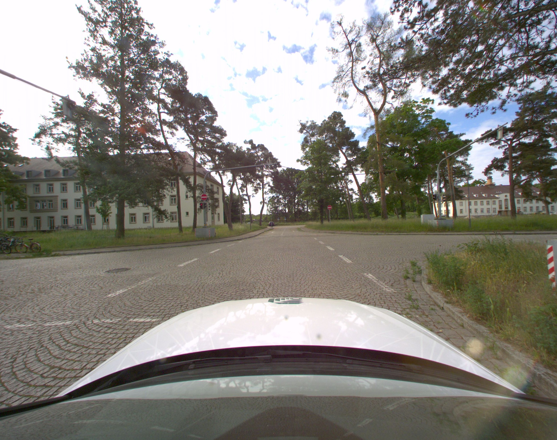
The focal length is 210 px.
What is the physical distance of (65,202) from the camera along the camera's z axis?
4444 cm

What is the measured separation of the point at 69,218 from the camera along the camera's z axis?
44.2m

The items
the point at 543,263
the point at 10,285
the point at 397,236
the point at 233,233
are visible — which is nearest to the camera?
the point at 543,263

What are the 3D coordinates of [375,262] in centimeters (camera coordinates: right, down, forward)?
(320, 147, 715)

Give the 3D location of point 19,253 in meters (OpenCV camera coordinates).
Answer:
(-17.39, 2.27, 13.78)

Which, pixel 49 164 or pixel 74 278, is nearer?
pixel 74 278

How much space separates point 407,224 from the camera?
20.8m

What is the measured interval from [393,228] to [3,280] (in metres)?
24.9

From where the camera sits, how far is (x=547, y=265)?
2.98 meters

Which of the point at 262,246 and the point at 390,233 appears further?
the point at 390,233

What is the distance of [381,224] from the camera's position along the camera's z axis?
2206 centimetres

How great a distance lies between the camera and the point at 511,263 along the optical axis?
383cm

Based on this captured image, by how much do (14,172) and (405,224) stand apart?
6912 centimetres

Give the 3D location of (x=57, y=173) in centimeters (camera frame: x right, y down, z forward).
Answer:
(-5020, -1000, 4649)

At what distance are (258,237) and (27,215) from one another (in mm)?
57467

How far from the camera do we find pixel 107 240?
668 inches

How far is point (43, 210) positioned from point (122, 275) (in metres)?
59.6

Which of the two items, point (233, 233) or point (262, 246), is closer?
point (262, 246)

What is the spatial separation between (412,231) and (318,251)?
1434cm

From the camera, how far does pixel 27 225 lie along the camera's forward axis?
44.5 meters

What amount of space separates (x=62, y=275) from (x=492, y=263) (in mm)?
11935

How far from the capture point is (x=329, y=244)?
1249 centimetres

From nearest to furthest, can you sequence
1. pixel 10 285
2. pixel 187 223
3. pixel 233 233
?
pixel 10 285 → pixel 233 233 → pixel 187 223
